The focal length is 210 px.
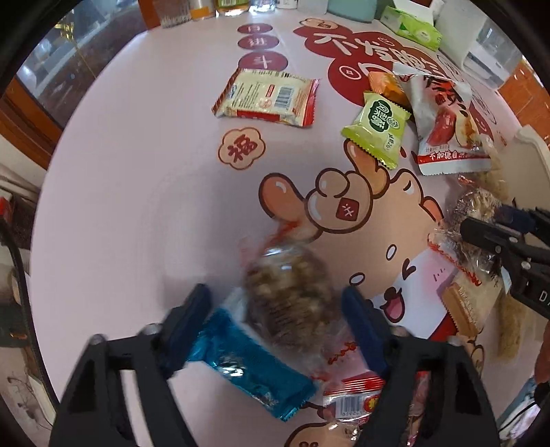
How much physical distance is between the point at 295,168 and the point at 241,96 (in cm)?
7.6

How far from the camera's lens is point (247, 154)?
14.4 cm

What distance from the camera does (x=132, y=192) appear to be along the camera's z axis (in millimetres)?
137

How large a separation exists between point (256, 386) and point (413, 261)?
5.03 inches

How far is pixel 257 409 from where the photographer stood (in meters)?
0.101

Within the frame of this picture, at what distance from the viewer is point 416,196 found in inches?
5.42

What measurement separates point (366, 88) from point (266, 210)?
0.578ft

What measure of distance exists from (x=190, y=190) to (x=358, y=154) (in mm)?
126

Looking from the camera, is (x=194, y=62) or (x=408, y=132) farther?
(x=194, y=62)

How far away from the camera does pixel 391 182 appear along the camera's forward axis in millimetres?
140

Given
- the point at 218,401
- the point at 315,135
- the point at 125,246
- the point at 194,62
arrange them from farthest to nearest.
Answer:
1. the point at 194,62
2. the point at 315,135
3. the point at 125,246
4. the point at 218,401

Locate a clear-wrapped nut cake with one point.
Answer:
(288, 295)

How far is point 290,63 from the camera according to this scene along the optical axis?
17.7cm

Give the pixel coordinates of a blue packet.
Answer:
[247, 368]

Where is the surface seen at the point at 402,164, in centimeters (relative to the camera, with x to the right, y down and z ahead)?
(10.6, -5.7, 14.5)

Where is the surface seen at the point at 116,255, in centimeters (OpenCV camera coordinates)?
(-11.7, 1.7, 12.5)

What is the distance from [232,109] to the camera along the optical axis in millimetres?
142

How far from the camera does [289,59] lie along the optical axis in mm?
180

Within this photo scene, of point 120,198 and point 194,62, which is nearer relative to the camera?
point 120,198
